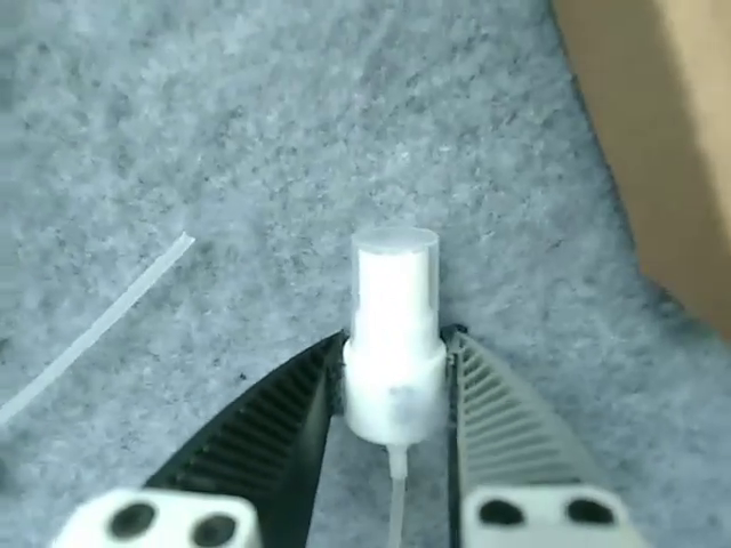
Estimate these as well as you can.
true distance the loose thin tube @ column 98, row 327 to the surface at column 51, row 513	67 millimetres
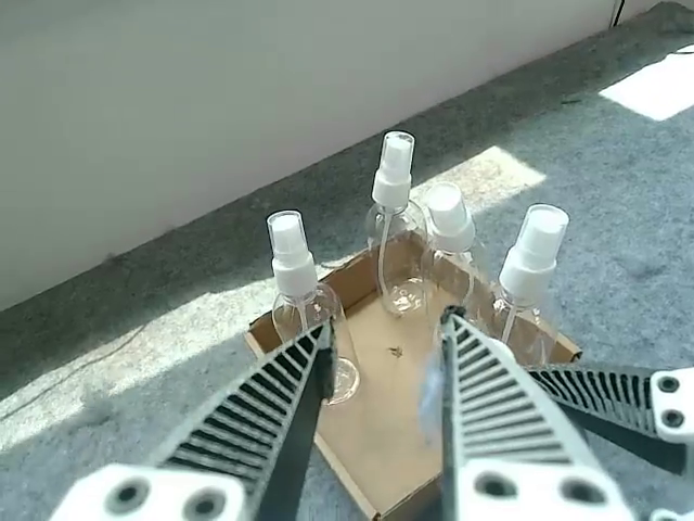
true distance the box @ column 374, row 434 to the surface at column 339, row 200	205 millimetres
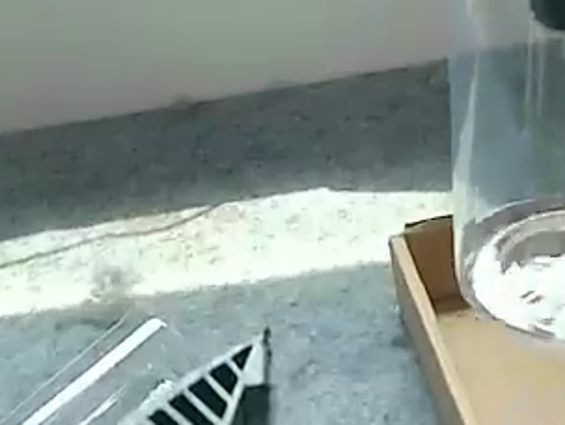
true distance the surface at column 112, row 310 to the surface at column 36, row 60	182 millimetres
